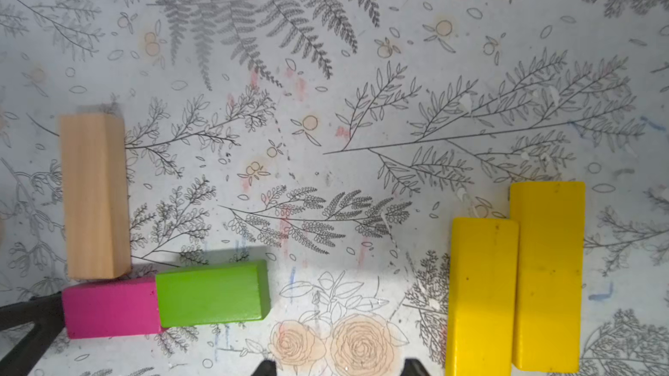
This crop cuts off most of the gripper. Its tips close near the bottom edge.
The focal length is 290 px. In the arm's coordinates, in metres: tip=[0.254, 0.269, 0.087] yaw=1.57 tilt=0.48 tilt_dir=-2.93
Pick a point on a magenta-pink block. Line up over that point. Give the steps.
Magenta-pink block: pixel (112, 308)
Going straight down, the gripper lands at: (355, 303)
Offset right in the picture: about -0.140 m
Offset up in the picture: about -0.002 m
Picture right, in the arm's axes = (cos(yaw), sin(yaw)) = (cos(1.57), sin(1.57)) = (0.001, 1.000)
Picture up, in the arm's axes = (-sin(yaw), cos(yaw)) = (-1.000, 0.001)
Move = offset right * picture right + offset up * picture up = -0.140 * (0.001, 1.000) + (-0.002) * (-1.000, 0.001) = (0.002, -0.140) m
Goal = tip + move = (0.254, 0.269) + (0.002, -0.140) = (0.256, 0.129) m
Distance to move = sqrt(0.002^2 + (-0.140)^2) = 0.140 m
Lined up before moving (within 0.02 m)? 0.140 >= 0.02, so no
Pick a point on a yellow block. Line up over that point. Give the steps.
Yellow block: pixel (485, 238)
Going straight down, the gripper lands at: (355, 303)
Offset right in the picture: about 0.067 m
Offset up in the picture: about 0.038 m
Picture right, in the arm's axes = (cos(yaw), sin(yaw)) = (cos(1.57), sin(1.57)) = (0.001, 1.000)
Picture up, in the arm's axes = (-sin(yaw), cos(yaw)) = (-1.000, 0.001)
Move = offset right * picture right + offset up * picture up = 0.067 * (0.001, 1.000) + 0.038 * (-1.000, 0.001) = (-0.038, 0.067) m
Goal = tip + move = (0.254, 0.269) + (-0.038, 0.067) = (0.216, 0.336) m
Distance to move = sqrt((-0.038)^2 + 0.067^2) = 0.077 m
Lined up before moving (within 0.02 m)? 0.077 >= 0.02, so no
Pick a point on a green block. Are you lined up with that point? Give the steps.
Green block: pixel (218, 294)
Going straight down, the gripper lands at: (355, 303)
Offset right in the picture: about -0.076 m
Offset up in the picture: about 0.007 m
Picture right, in the arm's axes = (cos(yaw), sin(yaw)) = (cos(1.57), sin(1.57)) = (0.001, 1.000)
Picture up, in the arm's axes = (-sin(yaw), cos(yaw)) = (-1.000, 0.001)
Move = offset right * picture right + offset up * picture up = -0.076 * (0.001, 1.000) + 0.007 * (-1.000, 0.001) = (-0.007, -0.076) m
Goal = tip + move = (0.254, 0.269) + (-0.007, -0.076) = (0.247, 0.193) m
Distance to move = sqrt((-0.007)^2 + (-0.076)^2) = 0.076 m
Lined up (within 0.02 m)? 0.076 >= 0.02, so no
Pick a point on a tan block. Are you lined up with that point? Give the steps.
Tan block: pixel (92, 133)
Going straight down, the gripper lands at: (355, 303)
Offset right in the picture: about -0.152 m
Offset up in the picture: about 0.093 m
Picture right, in the arm's axes = (cos(yaw), sin(yaw)) = (cos(1.57), sin(1.57)) = (0.001, 1.000)
Picture up, in the arm's axes = (-sin(yaw), cos(yaw)) = (-1.000, 0.001)
Move = offset right * picture right + offset up * picture up = -0.152 * (0.001, 1.000) + 0.093 * (-1.000, 0.001) = (-0.093, -0.152) m
Goal = tip + move = (0.254, 0.269) + (-0.093, -0.152) = (0.161, 0.117) m
Distance to move = sqrt((-0.093)^2 + (-0.152)^2) = 0.178 m
Lined up (within 0.02 m)? 0.178 >= 0.02, so no
